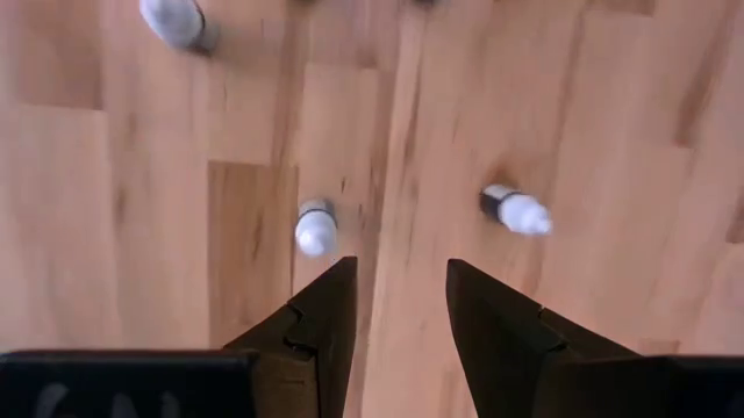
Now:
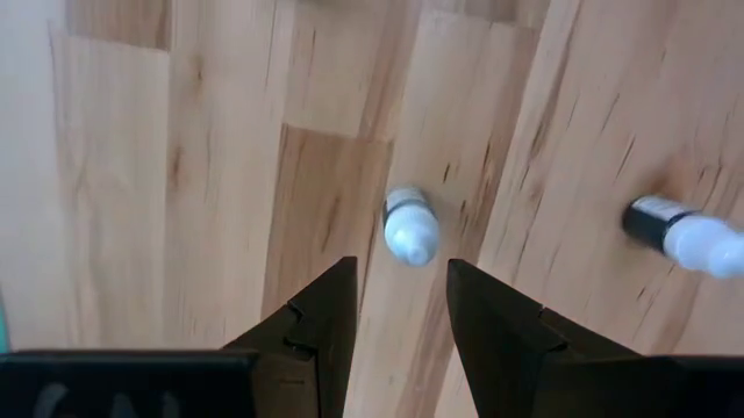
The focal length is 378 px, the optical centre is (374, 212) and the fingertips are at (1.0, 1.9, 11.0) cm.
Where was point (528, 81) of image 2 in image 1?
[393, 110]
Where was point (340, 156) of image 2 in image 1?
[257, 181]
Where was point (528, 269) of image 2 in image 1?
[417, 255]
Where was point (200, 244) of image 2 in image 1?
[148, 263]
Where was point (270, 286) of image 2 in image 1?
[213, 291]
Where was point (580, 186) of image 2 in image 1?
[445, 183]
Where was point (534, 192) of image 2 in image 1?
[412, 191]
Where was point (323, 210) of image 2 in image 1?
[249, 224]
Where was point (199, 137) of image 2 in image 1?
[139, 179]
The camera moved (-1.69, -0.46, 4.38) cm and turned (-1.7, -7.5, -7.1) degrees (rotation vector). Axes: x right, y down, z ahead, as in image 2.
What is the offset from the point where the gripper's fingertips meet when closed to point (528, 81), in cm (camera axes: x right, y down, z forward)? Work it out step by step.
In image 1: (393, 110)
Lens distortion: small
Without the rotation = (393, 110) rotated by (1.7, 7.5, 7.1) degrees = (457, 102)
Parallax in x = 457 − 528 = -71 px
Pixels from centre = 457 − 374 = 83 px
Depth = (focal length × move right − pixels from centre × move ahead) / parallax = (378 × (-1.69) − 83 × 4.38) / (-71) = (-638.82 − 363.54) / (-71) = -1002.36 / (-71) = 14.1 cm
Right of the camera = (x − centre x) × depth / focal length = (528 − 374) × 14.1 / 378 = 5.7 cm
Down from the camera = (y − centre y) × depth / focal length = (81 − 212) × 14.1 / 378 = -4.9 cm
From the fingertips = (right, down, depth) − fingertips = (5.7, -4.9, 14.1) − (1.0, 1.9, 11.0) = (4.7, -6.8, 3.1) cm
Is that point where the fingertips would close? no
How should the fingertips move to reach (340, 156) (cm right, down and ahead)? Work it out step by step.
In image 1: (257, 181)
Lens distortion: small
Without the rotation = (257, 181) rotated by (1.7, 7.5, 7.1) degrees = (314, 160)
Parallax in x = 314 − 340 = -26 px
Pixels from centre = 314 − 374 = -60 px
Depth = (focal length × move right − pixels from centre × move ahead) / parallax = (378 × (-1.69) − (-60) × 4.38) / (-26) = (-638.82 − (-262.8)) / (-26) = -376.02 / (-26) = 14.5 cm
Right of the camera = (x − centre x) × depth / focal length = (340 − 374) × 14.5 / 378 = -1.3 cm
Down from the camera = (y − centre y) × depth / focal length = (156 − 212) × 14.5 / 378 = -2.1 cm
From the fingertips = (right, down, depth) − fingertips = (-1.3, -2.1, 14.5) − (1.0, 1.9, 11.0) = (-2.3, -4.0, 3.5) cm
Is that point where the fingertips would close? no
